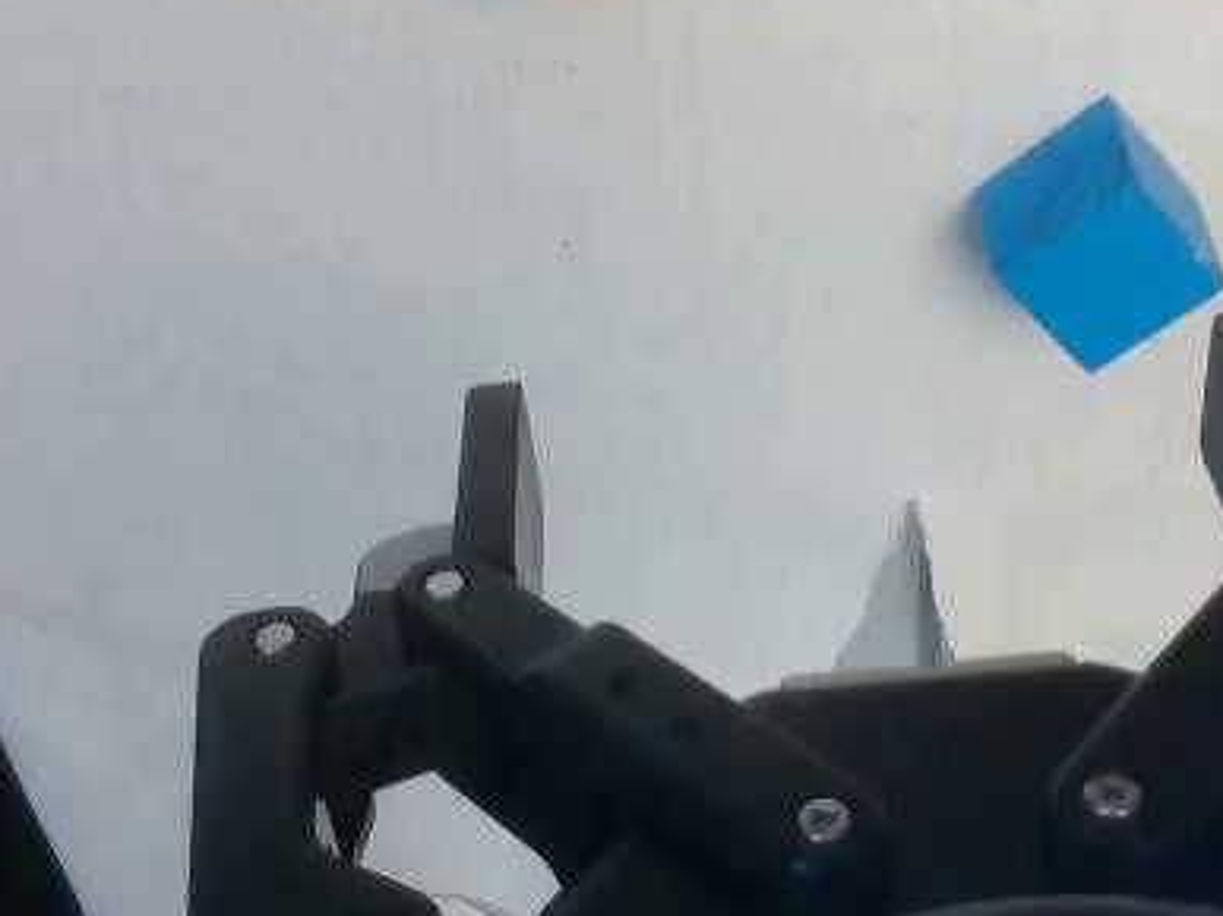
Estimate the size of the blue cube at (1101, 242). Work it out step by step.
Real size: about 6.5 cm
Edges: (1034, 150), (1162, 326)
Apparent size = sqrt((1162 - 1034)^2 + (326 - 150)^2) = 218 px
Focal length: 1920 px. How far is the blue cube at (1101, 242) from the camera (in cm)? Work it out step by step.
Distance from the camera = focal length * real size / apparent size = 1920 * 6.5 / 218 = 57.2 cm
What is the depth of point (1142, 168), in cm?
56.2
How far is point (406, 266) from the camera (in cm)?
62.3
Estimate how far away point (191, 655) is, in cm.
75.8
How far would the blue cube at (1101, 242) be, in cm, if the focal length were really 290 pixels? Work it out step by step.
Distance from the camera = focal length * real size / apparent size = 290 * 6.5 / 218 = 8.6 cm
